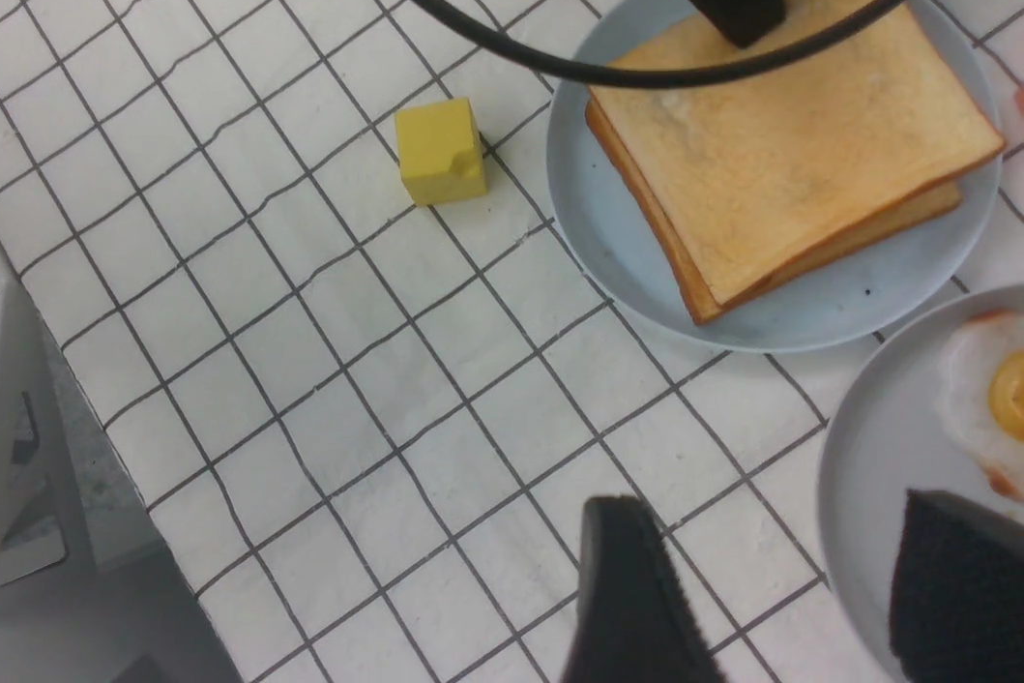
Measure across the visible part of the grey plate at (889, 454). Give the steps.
Real size ≈ 6.6 cm
Opposite edges: (818, 483), (986, 483)
Size in pixels = 986 - 818 = 168 px
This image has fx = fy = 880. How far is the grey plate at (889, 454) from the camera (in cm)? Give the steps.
Distance from the camera = focal length × real size / size in pixels = 880 × 6.6 / 168 = 34.6 cm
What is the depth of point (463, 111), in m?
0.403
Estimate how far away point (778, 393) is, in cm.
38.0
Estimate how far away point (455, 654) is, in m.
0.384
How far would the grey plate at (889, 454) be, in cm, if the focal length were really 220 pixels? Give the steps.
Distance from the camera = focal length × real size / size in pixels = 220 × 6.6 / 168 = 8.6 cm
